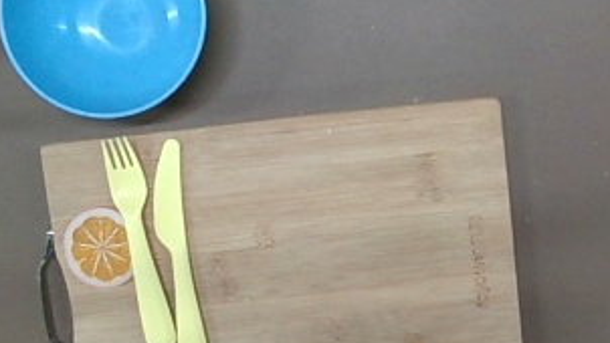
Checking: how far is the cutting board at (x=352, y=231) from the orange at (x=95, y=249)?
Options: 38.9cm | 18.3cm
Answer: 18.3cm
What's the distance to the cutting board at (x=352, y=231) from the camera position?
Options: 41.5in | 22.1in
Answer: 22.1in
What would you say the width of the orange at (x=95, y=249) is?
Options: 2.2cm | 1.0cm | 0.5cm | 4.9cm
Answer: 4.9cm
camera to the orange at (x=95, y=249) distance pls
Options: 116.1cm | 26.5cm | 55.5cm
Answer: 55.5cm
